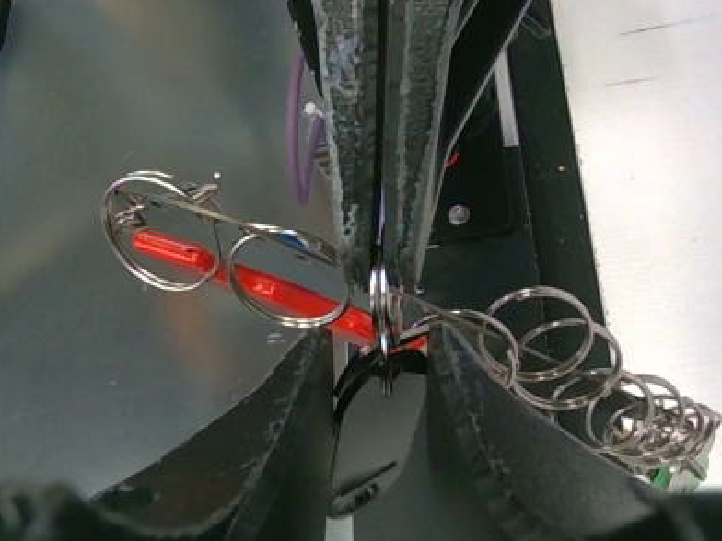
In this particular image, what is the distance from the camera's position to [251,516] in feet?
0.23

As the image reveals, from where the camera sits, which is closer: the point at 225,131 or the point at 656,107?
the point at 656,107

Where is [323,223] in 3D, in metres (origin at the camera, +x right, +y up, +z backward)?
(-0.026, 0.033, -0.562)

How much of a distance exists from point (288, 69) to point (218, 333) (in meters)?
0.22

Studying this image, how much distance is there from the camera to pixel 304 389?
111 millimetres

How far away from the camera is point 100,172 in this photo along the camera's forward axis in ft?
2.09

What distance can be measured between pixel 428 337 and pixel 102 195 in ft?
1.77

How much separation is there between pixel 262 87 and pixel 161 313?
0.19 meters

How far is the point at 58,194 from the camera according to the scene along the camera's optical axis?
640 millimetres

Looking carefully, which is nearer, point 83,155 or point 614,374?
point 614,374

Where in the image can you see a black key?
(378,427)

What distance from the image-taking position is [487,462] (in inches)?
3.29

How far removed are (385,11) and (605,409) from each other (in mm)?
389

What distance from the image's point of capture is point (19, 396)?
584mm

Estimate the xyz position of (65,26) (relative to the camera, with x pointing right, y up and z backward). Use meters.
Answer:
(-0.263, 0.217, -0.707)

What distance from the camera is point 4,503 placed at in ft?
0.11

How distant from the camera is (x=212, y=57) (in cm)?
64.6

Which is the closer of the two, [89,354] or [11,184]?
[89,354]
